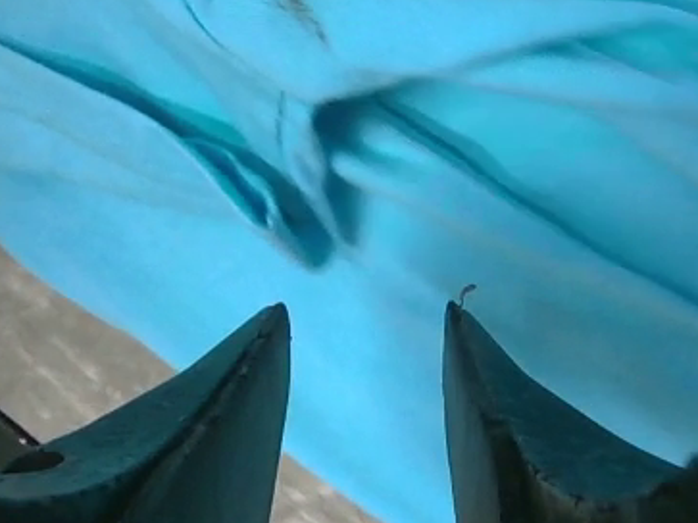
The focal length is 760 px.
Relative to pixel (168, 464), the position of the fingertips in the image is higher.
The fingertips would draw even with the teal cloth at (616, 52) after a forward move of 3 centimeters.
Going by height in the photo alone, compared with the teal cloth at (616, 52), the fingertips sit lower.
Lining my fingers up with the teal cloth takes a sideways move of 5 centimeters right.
